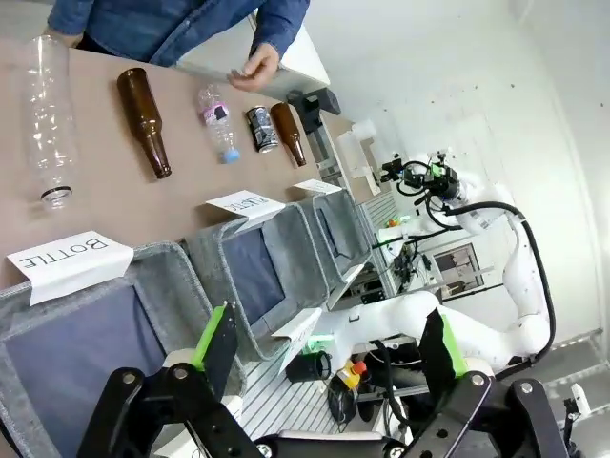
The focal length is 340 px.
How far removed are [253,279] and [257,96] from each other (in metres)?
0.619

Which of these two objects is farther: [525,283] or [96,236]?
[525,283]

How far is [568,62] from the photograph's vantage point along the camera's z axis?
2.722 meters

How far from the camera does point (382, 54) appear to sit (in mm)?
3715

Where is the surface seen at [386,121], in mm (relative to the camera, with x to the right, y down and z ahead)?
(911, -1529, 3963)

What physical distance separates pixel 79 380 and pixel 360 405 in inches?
49.15

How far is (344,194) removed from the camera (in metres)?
1.113

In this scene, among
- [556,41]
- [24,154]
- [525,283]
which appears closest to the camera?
[24,154]

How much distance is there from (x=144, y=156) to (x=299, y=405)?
2.577ft

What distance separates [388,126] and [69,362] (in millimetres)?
4176

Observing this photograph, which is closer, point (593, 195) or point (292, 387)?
point (292, 387)

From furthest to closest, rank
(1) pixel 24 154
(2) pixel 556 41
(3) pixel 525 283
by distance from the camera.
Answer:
(2) pixel 556 41 > (3) pixel 525 283 > (1) pixel 24 154

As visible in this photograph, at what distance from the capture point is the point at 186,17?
1.846 feet

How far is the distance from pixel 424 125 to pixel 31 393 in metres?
4.227

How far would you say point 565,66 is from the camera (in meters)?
2.781

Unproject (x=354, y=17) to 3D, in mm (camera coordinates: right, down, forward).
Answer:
(500, -2725, 3459)

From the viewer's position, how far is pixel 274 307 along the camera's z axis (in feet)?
2.343

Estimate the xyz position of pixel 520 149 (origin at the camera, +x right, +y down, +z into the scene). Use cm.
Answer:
(245.7, -114.3, 342.9)

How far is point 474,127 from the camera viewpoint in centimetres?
358.0

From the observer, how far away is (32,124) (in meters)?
0.321

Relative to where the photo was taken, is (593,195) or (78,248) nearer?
(78,248)

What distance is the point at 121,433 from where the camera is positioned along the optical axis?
7.1 cm

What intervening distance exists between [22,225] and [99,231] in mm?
119
